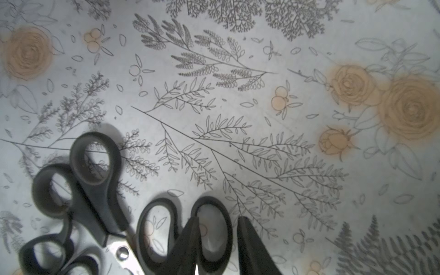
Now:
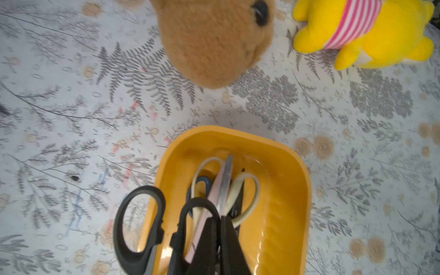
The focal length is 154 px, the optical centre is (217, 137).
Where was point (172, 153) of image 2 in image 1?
out of view
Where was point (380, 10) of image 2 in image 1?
out of view
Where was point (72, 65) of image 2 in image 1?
[287, 253]
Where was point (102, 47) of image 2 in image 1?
[344, 224]
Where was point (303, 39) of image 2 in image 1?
out of view
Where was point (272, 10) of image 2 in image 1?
out of view
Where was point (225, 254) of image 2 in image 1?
on the gripper
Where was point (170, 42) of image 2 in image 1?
out of view
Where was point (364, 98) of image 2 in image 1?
out of view
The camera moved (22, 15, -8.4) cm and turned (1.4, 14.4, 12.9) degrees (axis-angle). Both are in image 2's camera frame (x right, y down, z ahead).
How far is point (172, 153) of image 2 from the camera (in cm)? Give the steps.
Match in image 1: out of view, so can't triangulate
Depth by eye ~ 14.9 cm
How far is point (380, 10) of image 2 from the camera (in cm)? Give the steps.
Match in image 1: out of view, so can't triangulate
Depth by eye ~ 21.0 cm
